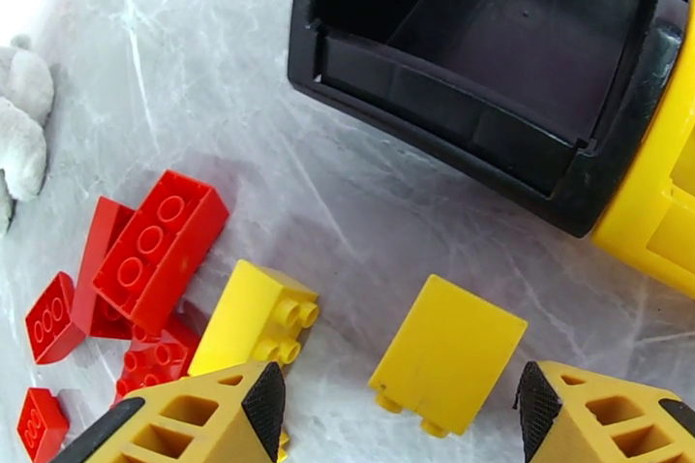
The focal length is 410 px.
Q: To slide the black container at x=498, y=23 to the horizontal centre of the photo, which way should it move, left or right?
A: left
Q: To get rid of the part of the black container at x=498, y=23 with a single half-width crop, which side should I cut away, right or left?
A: right
